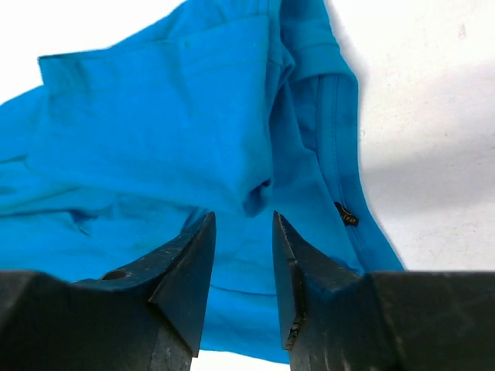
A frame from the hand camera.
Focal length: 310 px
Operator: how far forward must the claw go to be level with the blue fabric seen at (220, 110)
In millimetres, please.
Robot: 56 mm
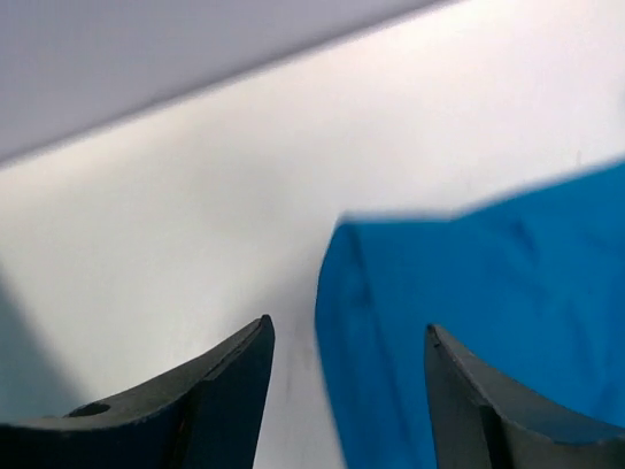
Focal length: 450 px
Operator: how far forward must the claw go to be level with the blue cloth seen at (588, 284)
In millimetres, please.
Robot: 116 mm
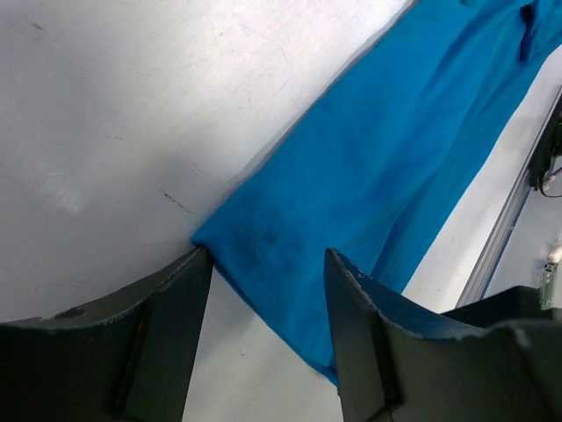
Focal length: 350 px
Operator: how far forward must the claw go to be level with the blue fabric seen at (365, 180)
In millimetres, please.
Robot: 66 mm
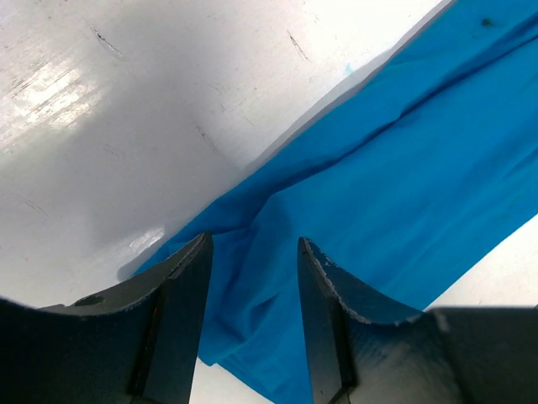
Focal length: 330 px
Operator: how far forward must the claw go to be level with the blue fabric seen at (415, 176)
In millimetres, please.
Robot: 64 mm
